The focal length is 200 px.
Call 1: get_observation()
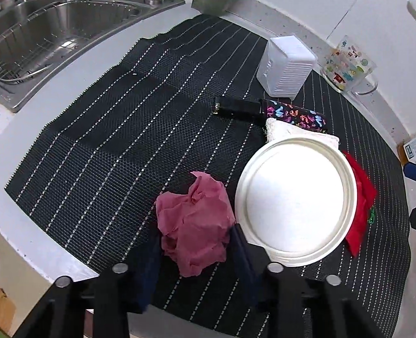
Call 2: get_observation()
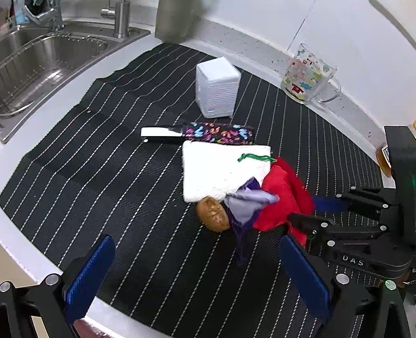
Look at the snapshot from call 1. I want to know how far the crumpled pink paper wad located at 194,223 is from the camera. It's roughly 96 millimetres from the lens.
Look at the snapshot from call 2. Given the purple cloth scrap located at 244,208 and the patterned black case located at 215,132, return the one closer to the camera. The purple cloth scrap is nearer the lens.
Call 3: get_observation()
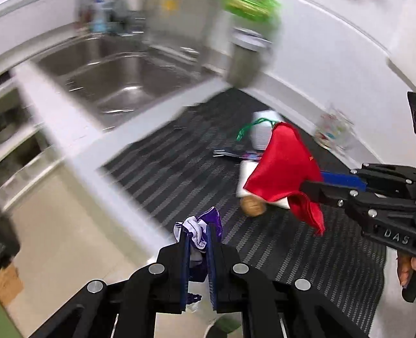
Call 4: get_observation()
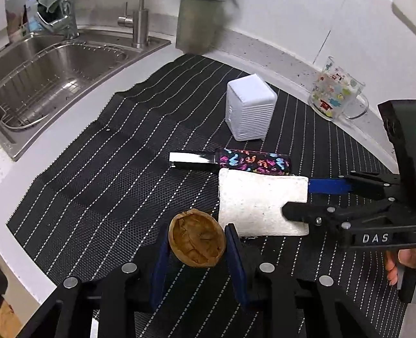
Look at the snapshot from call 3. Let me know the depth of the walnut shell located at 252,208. 290 millimetres.
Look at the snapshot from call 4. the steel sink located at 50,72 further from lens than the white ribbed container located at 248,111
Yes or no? yes
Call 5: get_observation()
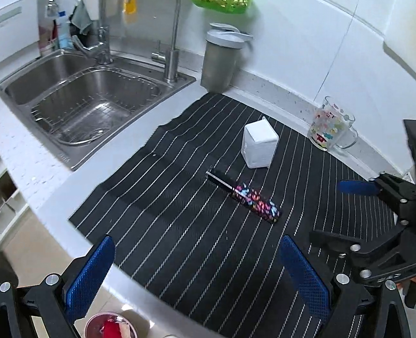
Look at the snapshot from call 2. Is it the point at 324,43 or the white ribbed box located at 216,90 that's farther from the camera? It's the point at 324,43.
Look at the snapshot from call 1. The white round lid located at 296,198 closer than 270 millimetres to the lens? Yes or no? yes
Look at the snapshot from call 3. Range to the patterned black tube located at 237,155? I'd estimate 354 millimetres.
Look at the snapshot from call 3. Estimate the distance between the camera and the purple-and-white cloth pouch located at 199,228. Approximately 112 millimetres.
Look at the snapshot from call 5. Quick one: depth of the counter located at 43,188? Maybe 232 millimetres.
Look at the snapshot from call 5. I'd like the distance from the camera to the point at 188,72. It's about 529 millimetres away.
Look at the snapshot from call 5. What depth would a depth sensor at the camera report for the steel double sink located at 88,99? Looks like 537 millimetres.
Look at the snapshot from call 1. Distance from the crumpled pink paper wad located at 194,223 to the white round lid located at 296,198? Around 80 millimetres, point to point.
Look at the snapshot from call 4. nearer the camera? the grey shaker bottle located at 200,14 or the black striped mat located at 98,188 It's the black striped mat.
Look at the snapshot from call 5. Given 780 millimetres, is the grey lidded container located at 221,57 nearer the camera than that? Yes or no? yes
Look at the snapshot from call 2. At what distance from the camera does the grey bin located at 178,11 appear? That's 304 millimetres.
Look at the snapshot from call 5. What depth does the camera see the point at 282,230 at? Its depth is about 270 millimetres.
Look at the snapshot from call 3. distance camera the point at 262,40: I'd estimate 430 millimetres.
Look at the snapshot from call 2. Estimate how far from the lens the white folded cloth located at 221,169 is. 200 millimetres.
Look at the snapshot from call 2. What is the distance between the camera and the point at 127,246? Depth: 157 millimetres.
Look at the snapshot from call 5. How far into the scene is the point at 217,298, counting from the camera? It's about 197 millimetres away.
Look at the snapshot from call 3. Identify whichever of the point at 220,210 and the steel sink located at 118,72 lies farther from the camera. My answer is the steel sink located at 118,72.
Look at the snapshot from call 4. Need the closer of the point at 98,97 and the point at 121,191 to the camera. The point at 121,191 is in front.
